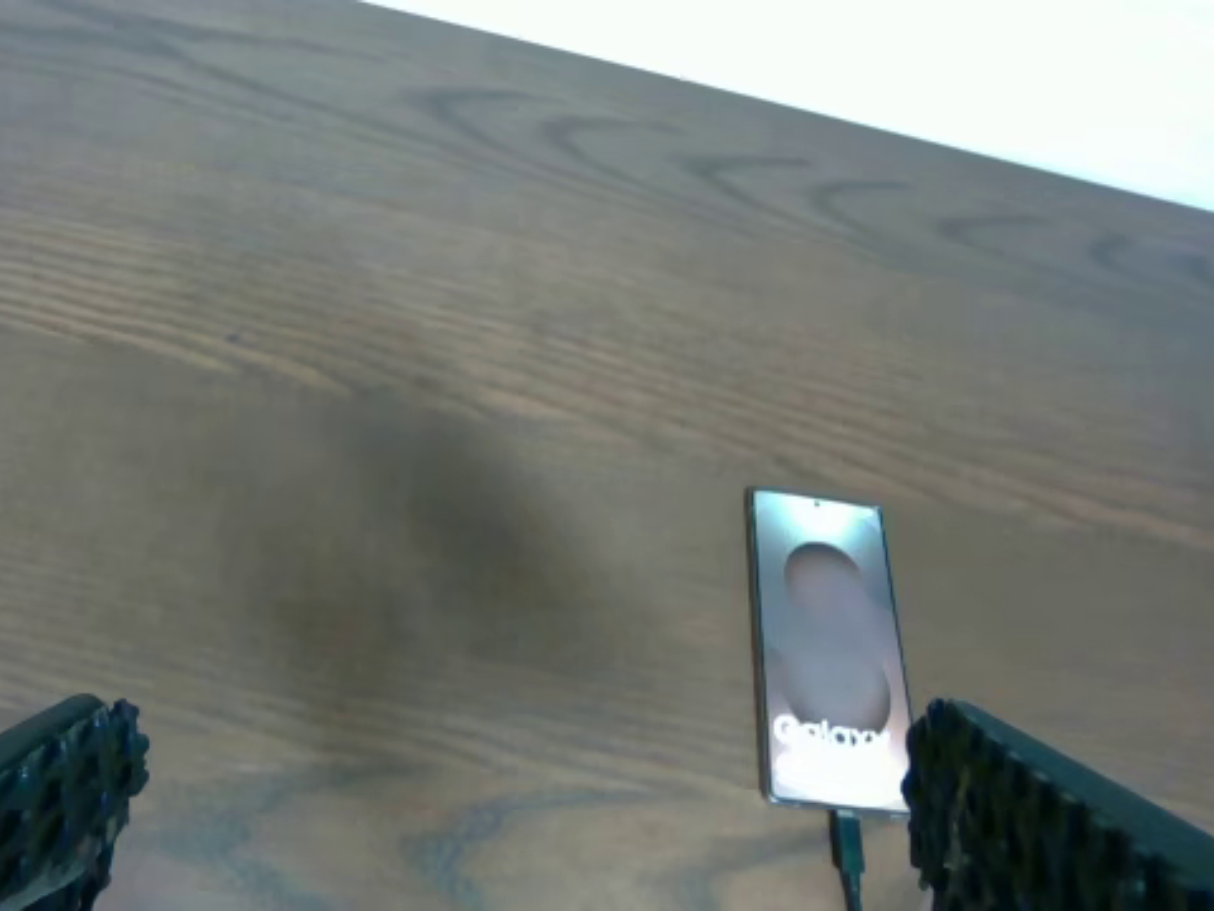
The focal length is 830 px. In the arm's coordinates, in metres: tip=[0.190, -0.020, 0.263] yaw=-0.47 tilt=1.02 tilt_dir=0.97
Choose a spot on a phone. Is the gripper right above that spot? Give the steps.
Phone: at (830, 669)
Where the gripper would land: (376, 894)
Gap right in the picture ≈ 0.211 m
Gap up in the picture ≈ 0.103 m
Picture right, in the arm's axes = (cos(yaw), sin(yaw)) = (cos(-0.47), sin(-0.47)) = (0.892, -0.453)
Picture up, in the arm's axes = (-sin(yaw), cos(yaw)) = (0.453, 0.892)
Move = gap right × picture right + gap up × picture up = 0.211 × (0.892, -0.453) + 0.103 × (0.453, 0.892) = (0.235, -0.004) m
Goal = tip + move = (0.190, -0.020) + (0.235, -0.004) = (0.425, -0.024) m
Distance to move = √(0.235² + (-0.004)²) = 0.235 m
Lined up (within 0.02 m)? 0.235 ≥ 0.02, so no
